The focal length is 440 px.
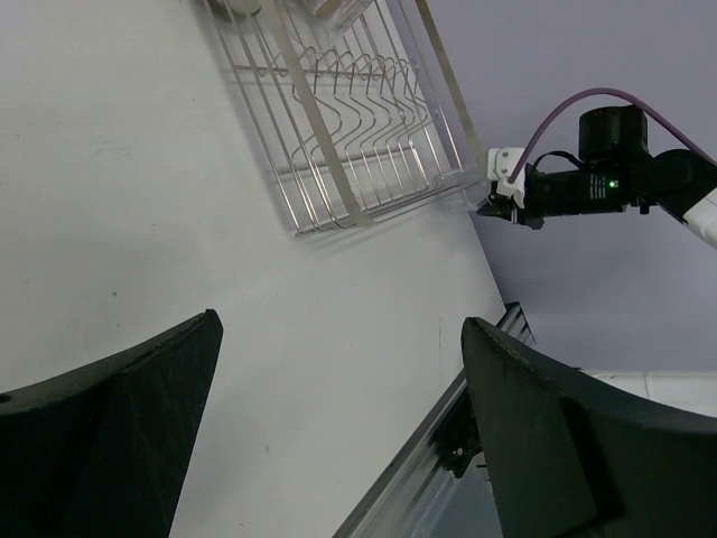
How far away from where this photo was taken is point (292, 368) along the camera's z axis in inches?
16.38

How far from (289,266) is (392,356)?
178 mm

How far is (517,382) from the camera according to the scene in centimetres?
9.9

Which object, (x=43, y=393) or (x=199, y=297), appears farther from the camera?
(x=199, y=297)

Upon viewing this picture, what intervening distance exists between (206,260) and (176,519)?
198 mm

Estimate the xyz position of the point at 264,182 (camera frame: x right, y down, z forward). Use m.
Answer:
(-0.093, -0.091, 0.444)

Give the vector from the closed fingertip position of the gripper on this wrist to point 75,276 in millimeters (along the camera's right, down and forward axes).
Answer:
(-187, -15, 149)

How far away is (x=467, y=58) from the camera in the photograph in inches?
28.79

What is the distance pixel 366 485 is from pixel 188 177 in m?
0.349

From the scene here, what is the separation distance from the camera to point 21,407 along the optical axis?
0.070 metres

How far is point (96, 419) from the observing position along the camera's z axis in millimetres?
80

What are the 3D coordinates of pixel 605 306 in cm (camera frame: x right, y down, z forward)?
(42.8, 6.0, 74.9)

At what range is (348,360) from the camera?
1.553ft

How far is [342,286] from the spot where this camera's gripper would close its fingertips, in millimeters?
343

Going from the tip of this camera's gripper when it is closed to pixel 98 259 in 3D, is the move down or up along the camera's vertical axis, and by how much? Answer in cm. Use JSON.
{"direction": "up", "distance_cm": 2.7}

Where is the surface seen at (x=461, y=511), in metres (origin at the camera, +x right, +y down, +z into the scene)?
(0.133, 0.308, 0.558)

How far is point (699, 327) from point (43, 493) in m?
0.849

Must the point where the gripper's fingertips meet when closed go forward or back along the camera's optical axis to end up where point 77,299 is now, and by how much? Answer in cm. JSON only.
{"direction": "forward", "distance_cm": 14.7}

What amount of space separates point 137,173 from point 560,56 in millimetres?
623

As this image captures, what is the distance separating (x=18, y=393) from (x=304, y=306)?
1.197ft

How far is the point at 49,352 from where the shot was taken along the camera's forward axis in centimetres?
27.7

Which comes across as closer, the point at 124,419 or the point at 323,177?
the point at 124,419

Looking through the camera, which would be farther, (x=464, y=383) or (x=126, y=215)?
(x=464, y=383)

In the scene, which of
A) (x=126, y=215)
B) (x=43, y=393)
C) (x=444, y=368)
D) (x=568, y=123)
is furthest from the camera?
(x=568, y=123)

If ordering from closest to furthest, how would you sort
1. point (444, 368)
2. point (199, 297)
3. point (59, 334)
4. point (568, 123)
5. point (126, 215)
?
1. point (59, 334)
2. point (126, 215)
3. point (199, 297)
4. point (444, 368)
5. point (568, 123)

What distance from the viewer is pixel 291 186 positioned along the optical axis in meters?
0.468

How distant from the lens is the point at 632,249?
2.275 feet
